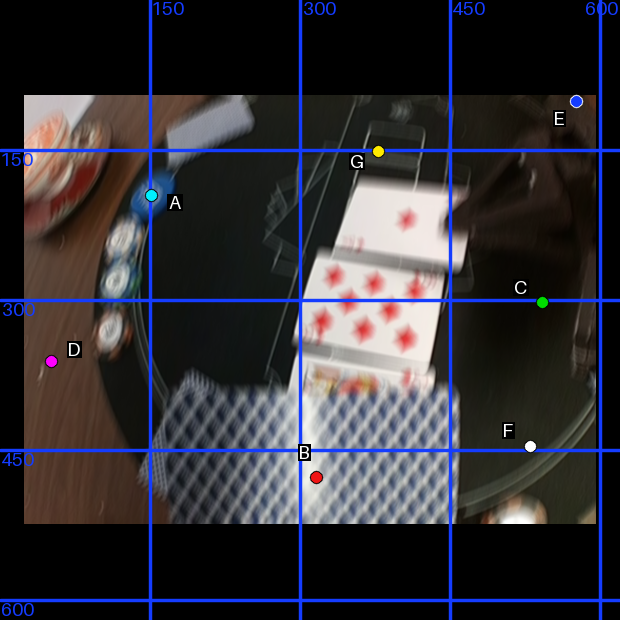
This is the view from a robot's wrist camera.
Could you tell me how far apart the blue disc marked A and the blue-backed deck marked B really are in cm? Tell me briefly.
Looks like 30.3 centimeters.
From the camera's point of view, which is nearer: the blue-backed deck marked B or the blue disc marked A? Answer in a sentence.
The nearer one is the blue-backed deck.
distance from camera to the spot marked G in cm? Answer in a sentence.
It's roughly 25.6 centimeters from the lens.
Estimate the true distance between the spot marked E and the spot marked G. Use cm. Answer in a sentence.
It comes to 15.4 centimeters.
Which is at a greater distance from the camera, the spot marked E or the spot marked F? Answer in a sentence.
The spot marked F is deeper.
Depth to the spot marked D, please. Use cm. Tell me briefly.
Roughly 26.8 centimeters.
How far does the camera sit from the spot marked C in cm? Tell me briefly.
Estimated at 19.4 centimeters.
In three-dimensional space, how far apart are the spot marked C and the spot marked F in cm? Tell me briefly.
Roughly 9.1 centimeters in a straight line.
